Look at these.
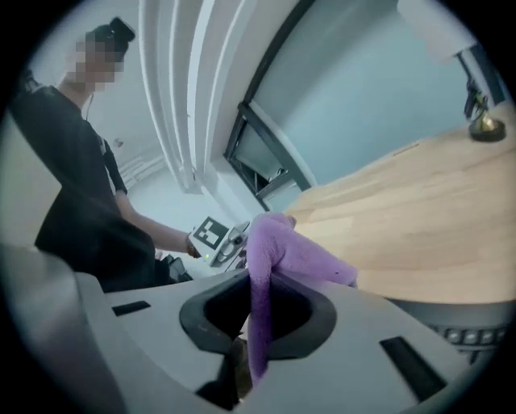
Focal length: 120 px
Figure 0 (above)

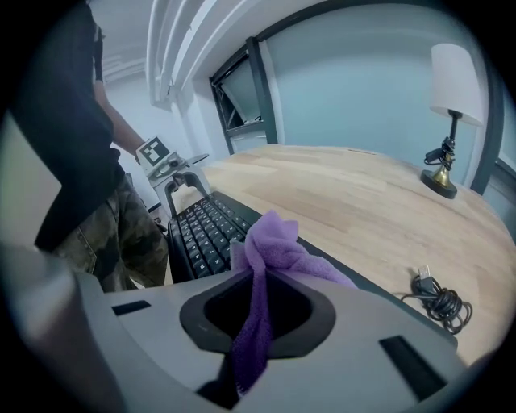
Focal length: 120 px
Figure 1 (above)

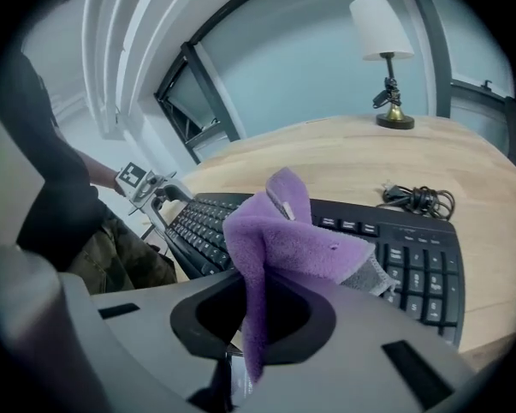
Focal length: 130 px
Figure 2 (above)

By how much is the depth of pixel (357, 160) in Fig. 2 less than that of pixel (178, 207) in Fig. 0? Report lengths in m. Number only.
1.92
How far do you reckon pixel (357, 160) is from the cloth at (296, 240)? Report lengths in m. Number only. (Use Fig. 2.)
0.22
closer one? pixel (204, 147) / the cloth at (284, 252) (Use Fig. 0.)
cloth at (284, 252)
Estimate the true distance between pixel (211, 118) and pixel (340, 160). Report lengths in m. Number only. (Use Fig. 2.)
1.74
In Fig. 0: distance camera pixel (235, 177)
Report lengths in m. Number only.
1.84
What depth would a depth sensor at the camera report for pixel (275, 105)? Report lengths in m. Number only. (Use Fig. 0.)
0.88
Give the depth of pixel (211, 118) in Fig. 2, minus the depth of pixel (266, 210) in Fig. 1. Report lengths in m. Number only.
1.18
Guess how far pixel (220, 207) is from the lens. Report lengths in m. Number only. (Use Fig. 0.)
2.26
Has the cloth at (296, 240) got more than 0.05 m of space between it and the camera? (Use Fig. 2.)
yep
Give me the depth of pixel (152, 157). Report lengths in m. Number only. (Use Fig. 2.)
1.72
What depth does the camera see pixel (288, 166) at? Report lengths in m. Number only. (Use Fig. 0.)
1.13
